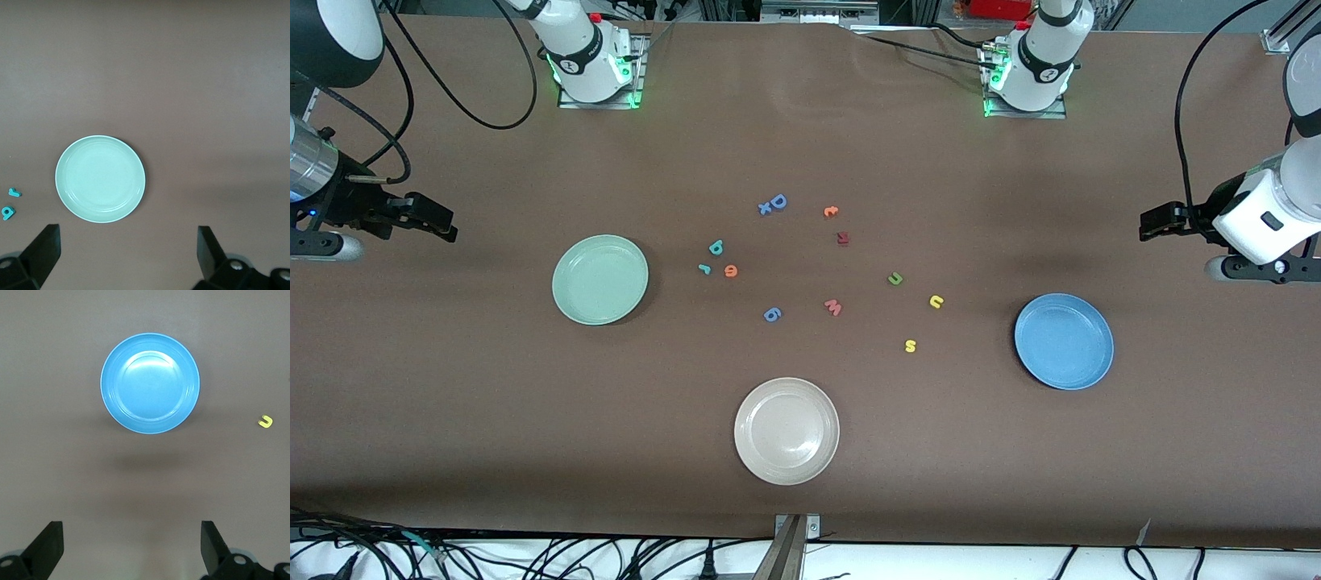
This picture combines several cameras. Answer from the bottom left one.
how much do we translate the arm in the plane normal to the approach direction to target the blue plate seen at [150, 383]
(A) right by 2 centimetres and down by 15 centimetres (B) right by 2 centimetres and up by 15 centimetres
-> B
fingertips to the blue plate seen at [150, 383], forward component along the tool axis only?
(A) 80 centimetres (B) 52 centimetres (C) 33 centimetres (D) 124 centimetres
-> C
